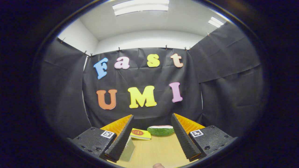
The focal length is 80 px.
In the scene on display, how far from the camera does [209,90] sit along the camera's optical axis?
87.1 centimetres

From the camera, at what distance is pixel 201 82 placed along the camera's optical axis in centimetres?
103.3

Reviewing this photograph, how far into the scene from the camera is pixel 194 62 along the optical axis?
115.3 cm

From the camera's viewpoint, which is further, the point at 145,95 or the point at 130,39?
the point at 130,39

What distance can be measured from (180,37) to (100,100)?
2704 mm

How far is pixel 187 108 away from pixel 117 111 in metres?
0.994

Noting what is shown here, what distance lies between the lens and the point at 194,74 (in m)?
1.138

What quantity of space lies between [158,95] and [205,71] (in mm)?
830

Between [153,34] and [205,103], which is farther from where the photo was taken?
[153,34]

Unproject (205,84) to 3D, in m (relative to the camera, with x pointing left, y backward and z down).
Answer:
(-0.809, -0.966, -0.039)

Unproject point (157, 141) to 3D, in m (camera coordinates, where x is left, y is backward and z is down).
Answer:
(-0.049, -0.554, 0.605)

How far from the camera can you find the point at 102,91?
3.243 ft

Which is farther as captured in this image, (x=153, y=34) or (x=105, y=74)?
(x=153, y=34)

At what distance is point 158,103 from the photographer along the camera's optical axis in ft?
3.328

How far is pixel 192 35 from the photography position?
1831 mm

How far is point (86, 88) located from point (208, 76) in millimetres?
1936

